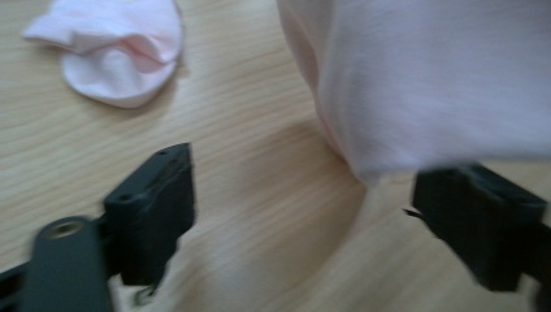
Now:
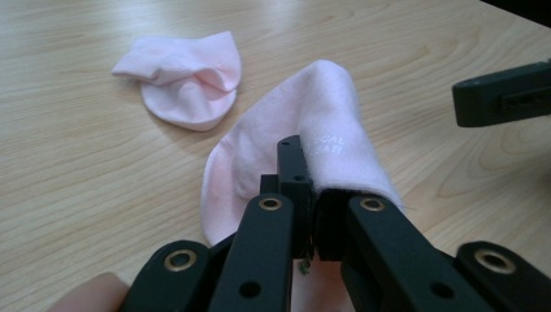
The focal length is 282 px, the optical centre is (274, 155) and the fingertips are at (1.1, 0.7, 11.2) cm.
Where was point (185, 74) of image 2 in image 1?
[107, 40]
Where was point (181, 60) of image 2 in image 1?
[104, 23]
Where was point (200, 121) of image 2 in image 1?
[126, 96]
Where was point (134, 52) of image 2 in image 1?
[53, 14]
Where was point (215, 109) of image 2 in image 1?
[147, 83]
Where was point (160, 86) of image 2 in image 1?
[82, 55]
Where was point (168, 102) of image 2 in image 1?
[91, 73]
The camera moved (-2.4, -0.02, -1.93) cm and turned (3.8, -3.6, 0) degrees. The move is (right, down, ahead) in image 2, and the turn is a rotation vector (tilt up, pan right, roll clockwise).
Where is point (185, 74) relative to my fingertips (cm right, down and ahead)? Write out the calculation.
Match in image 1: (107, 40)
Lens distortion: small
Corrected for the turn = (107, 40) rotated by (-3.8, 3.6, 0) degrees = (134, 65)
Parallax in x = 134 - 185 = -51 px
Pixels from centre = 134 - 274 = -140 px
Depth = (focal length × move right - pixels from centre × move ahead) / parallax = (282 × (-2.4) - (-140) × (-1.93)) / (-51) = (-676.8 - 270.2) / (-51) = -947 / (-51) = 18.6 cm
Right of the camera = (x - centre x) × depth / focal length = (185 - 274) × 18.6 / 282 = -5.9 cm
Down from the camera = (y - centre y) × depth / focal length = (74 - 155) × 18.6 / 282 = -5.3 cm
Offset = (right, down, depth) - fingertips = (-5.9, -5.3, 18.6) - (1.1, 0.7, 11.2) = (-7.0, -6.0, 7.4) cm
Is that point where the fingertips would close? no
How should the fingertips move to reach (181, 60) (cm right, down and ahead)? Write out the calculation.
Match in image 1: (104, 23)
Lens distortion: small
Corrected for the turn = (104, 23) rotated by (-3.8, 3.6, 0) degrees = (132, 49)
Parallax in x = 132 - 181 = -49 px
Pixels from centre = 132 - 274 = -142 px
Depth = (focal length × move right - pixels from centre × move ahead) / parallax = (282 × (-2.4) - (-142) × (-1.93)) / (-49) = (-676.8 - 274.06) / (-49) = -950.86 / (-49) = 19.4 cm
Right of the camera = (x - centre x) × depth / focal length = (181 - 274) × 19.4 / 282 = -6.4 cm
Down from the camera = (y - centre y) × depth / focal length = (60 - 155) × 19.4 / 282 = -6.5 cm
Offset = (right, down, depth) - fingertips = (-6.4, -6.5, 19.4) - (1.1, 0.7, 11.2) = (-7.5, -7.2, 8.2) cm
Is that point where the fingertips would close? no
